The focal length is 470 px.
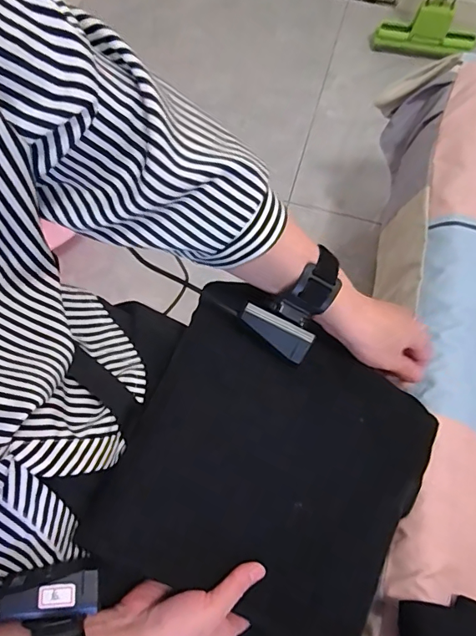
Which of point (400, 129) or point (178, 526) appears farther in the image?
point (400, 129)

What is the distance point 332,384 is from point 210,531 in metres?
0.17

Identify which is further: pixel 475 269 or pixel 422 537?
pixel 475 269

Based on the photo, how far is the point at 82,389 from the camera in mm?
368

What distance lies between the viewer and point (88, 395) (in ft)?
1.21

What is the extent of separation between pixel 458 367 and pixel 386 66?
120.0cm

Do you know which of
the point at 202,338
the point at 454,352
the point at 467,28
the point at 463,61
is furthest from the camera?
the point at 467,28

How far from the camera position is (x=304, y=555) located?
1.247 feet

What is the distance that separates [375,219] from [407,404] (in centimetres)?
89.3

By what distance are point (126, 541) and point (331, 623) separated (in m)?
0.17

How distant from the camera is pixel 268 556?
37.9 centimetres

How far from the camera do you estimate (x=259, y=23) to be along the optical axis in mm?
1645

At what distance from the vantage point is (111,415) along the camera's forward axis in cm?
37.1

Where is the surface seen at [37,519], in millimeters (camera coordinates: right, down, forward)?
(-143, 144, 312)

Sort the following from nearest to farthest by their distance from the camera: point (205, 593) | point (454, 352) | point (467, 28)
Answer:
point (205, 593) < point (454, 352) < point (467, 28)

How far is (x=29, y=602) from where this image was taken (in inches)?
11.78

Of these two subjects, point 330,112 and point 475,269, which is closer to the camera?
point 475,269

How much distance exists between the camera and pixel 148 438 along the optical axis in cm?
40.1

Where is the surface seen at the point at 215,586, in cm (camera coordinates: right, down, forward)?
(-1.9, 21.5, 35.5)

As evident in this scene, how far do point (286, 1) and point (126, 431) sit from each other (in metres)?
1.65

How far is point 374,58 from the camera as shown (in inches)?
59.70

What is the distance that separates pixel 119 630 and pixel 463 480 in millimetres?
442

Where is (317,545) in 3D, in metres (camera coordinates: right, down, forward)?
(0.066, 0.193, 0.384)
